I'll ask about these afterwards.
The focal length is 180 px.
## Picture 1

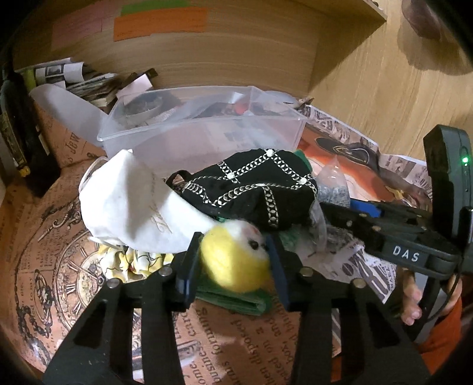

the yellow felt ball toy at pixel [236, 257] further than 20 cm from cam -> nope
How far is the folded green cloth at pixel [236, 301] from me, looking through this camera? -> 10.9 cm
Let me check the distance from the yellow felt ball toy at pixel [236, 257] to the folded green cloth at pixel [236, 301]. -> 4.6 cm
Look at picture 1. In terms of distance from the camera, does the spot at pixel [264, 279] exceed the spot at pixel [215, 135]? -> nope
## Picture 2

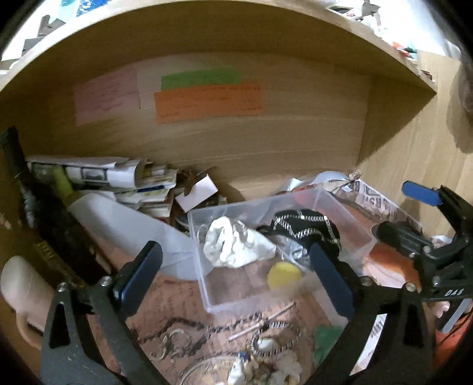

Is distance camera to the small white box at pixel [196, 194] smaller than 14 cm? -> nope
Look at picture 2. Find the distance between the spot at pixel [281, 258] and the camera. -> 25.7 cm
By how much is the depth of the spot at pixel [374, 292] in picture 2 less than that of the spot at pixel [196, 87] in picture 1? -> 22.5 cm
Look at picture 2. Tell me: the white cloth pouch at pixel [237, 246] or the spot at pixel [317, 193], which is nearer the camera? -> the white cloth pouch at pixel [237, 246]
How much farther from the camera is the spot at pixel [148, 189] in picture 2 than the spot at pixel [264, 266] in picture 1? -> 15.6 cm
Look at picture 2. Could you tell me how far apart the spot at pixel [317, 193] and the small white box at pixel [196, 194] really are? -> 22.9 cm
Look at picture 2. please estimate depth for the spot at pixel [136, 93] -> 25.5 cm
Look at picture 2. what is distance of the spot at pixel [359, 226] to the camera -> 23.6 cm
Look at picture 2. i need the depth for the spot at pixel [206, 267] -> 26.8 cm
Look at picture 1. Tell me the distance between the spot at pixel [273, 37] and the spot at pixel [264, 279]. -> 49.8 cm
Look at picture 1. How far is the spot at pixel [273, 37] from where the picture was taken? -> 32.5 cm
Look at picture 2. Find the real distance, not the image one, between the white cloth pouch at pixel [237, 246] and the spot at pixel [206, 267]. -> 7.3 cm
